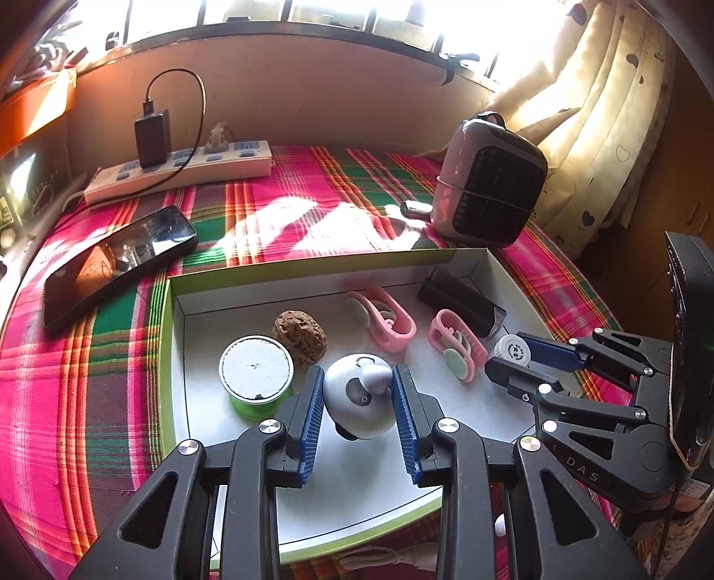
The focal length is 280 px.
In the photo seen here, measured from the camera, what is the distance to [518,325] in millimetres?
195

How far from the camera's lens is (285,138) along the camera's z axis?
398 millimetres

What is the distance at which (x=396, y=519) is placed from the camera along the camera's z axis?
3.29 inches

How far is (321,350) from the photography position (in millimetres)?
142

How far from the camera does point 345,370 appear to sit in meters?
0.116

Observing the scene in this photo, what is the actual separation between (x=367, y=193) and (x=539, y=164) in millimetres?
203

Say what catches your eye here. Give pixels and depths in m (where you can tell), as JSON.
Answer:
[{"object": "green-rimmed box", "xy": [165, 357], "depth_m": 0.106}, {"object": "black case", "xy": [464, 308], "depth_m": 0.181}, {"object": "power strip", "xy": [212, 170], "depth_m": 0.259}, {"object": "phone", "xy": [116, 259]}, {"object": "green-based white spool", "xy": [257, 377], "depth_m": 0.110}, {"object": "walnut", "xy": [299, 337], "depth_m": 0.136}]

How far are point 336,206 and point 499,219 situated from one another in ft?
0.563

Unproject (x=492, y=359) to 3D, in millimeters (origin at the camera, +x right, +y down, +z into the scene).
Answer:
(86, 36, 157)

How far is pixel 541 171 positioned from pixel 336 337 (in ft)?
0.846

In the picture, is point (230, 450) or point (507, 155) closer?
point (230, 450)

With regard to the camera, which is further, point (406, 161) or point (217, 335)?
point (406, 161)

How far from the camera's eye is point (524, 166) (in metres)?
0.207

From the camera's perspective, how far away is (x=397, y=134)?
0.446m

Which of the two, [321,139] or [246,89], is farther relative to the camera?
[321,139]

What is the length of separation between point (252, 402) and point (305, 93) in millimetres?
457

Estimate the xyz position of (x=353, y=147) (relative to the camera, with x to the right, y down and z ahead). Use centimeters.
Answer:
(-0.7, -27.2, 42.7)

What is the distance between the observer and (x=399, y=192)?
1.105ft
